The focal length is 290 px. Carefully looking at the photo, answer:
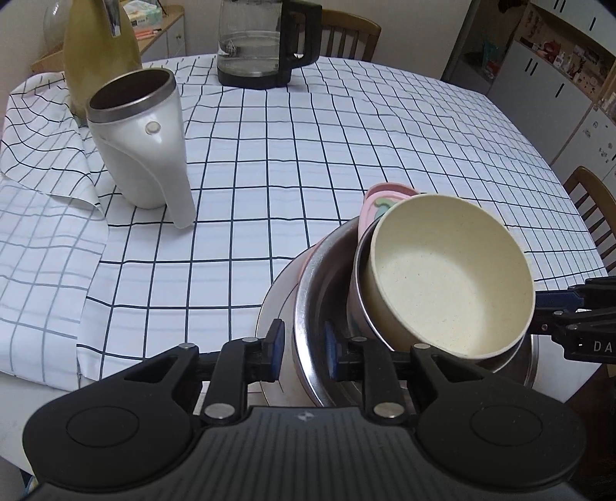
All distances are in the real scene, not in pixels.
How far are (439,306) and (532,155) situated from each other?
0.677 metres

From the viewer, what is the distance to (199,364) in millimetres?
85

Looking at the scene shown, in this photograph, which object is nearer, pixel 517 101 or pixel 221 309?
pixel 221 309

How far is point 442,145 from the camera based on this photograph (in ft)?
1.423

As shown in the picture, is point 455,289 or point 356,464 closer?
point 356,464

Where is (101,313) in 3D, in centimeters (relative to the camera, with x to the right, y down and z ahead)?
(-18.4, 5.1, 21.0)

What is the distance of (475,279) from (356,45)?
1304mm

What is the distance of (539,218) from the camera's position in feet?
1.277

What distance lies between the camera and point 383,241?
0.541 ft

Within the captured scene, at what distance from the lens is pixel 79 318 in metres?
0.190

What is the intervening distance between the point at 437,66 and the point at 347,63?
98.2 centimetres

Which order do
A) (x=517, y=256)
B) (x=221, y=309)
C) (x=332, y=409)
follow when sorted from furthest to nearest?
(x=221, y=309) → (x=517, y=256) → (x=332, y=409)

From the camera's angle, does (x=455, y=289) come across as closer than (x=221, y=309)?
Yes

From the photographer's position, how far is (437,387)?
65mm

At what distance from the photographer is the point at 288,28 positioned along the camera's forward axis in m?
0.351

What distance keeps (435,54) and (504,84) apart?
143.2cm

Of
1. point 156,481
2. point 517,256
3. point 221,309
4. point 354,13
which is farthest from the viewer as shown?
point 354,13

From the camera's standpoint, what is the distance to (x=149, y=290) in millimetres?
237

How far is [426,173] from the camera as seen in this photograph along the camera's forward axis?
0.380 m

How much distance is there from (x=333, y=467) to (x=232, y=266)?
0.233 meters

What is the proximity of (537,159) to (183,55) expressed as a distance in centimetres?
130.3

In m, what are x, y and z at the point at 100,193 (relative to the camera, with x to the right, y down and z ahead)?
(-0.253, -0.078, 0.285)

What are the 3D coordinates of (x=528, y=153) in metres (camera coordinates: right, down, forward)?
(0.558, -0.257, 0.523)
